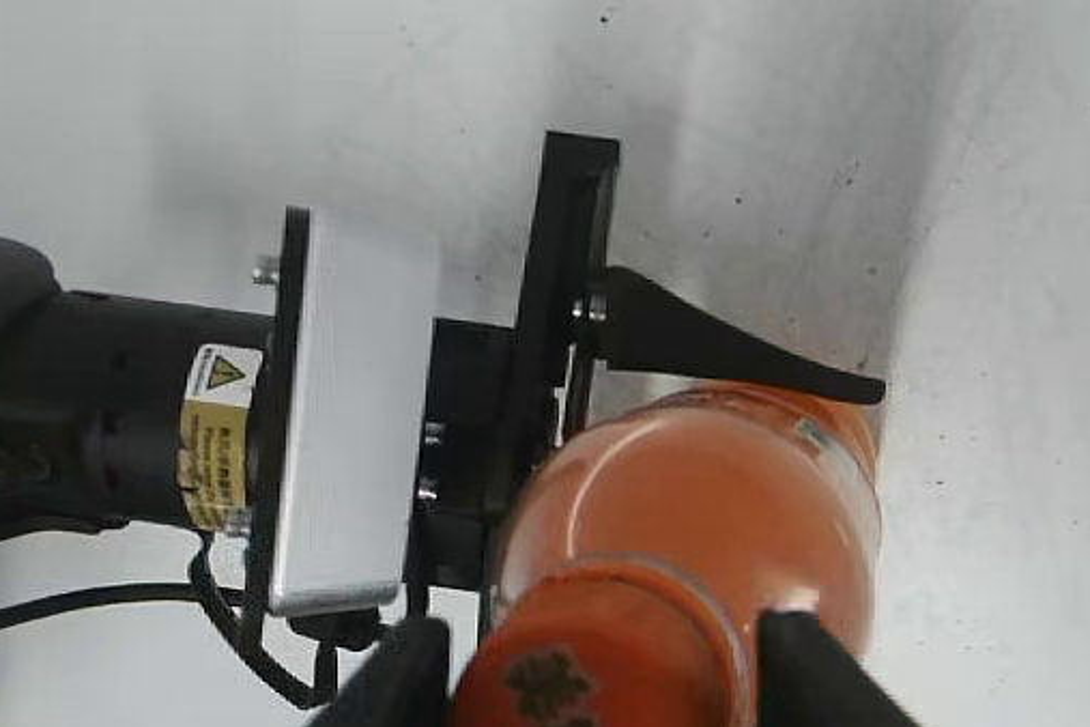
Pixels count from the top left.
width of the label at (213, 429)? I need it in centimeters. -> Around 1.6 centimeters across.
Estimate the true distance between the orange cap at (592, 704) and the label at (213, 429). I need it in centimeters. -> Just about 17.2 centimeters.
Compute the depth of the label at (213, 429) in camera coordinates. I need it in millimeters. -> The camera is 249 millimeters from the label at (213, 429).
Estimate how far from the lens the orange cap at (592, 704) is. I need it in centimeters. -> Depth: 10.8 centimeters.
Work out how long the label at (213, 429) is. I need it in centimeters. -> That's around 4.6 centimeters.
